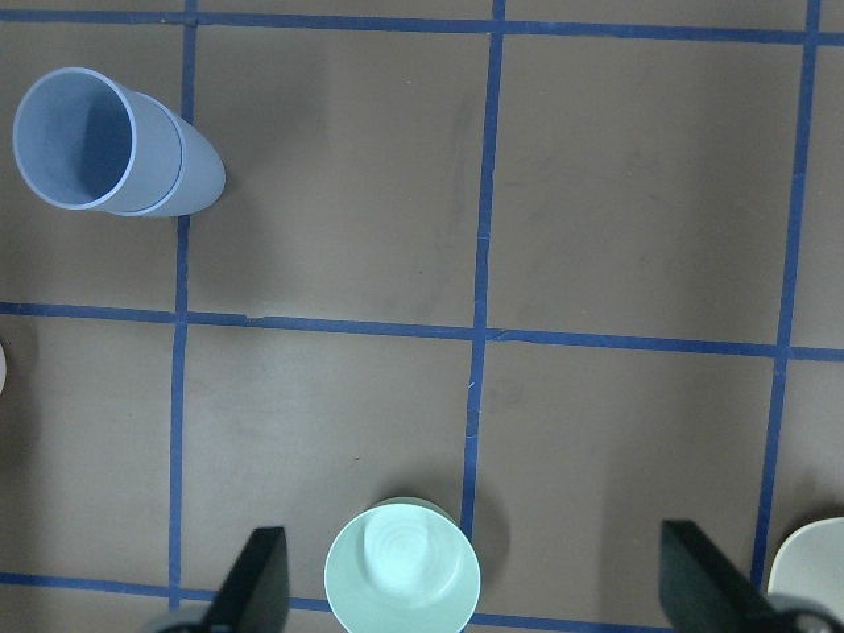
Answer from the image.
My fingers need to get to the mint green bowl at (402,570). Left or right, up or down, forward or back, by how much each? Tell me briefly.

3.1 cm to the left, 19.1 cm down and 33.0 cm forward.

